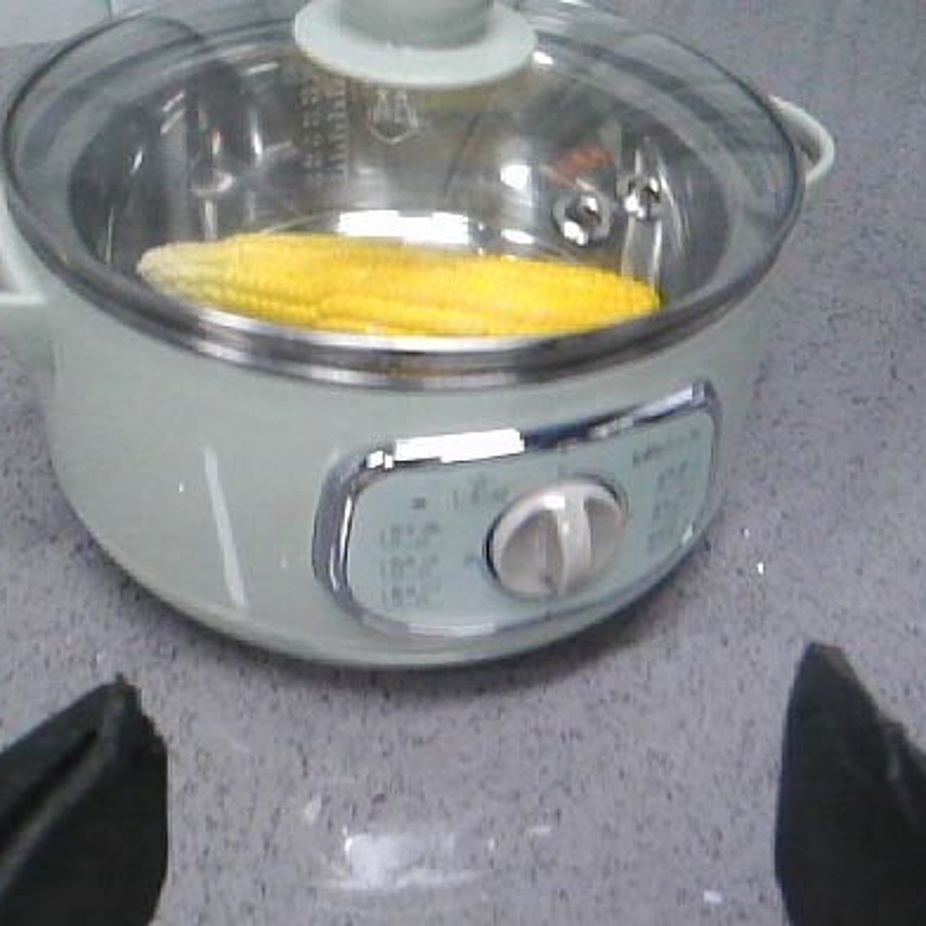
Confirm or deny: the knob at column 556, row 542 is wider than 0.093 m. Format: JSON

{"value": false}

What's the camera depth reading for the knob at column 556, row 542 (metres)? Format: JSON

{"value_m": 0.303}

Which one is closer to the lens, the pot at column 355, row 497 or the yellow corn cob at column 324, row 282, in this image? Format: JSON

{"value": "pot"}

